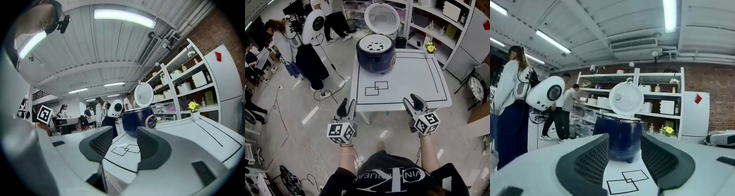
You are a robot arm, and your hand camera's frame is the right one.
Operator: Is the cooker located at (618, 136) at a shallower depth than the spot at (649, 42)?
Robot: Yes
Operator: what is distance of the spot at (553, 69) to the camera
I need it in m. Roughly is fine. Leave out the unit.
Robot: 5.12
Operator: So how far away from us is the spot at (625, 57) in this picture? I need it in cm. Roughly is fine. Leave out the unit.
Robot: 250
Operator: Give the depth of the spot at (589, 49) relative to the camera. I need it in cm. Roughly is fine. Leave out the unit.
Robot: 295
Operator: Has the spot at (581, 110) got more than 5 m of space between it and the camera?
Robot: No
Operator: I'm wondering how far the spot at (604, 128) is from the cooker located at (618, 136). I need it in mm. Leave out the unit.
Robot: 76
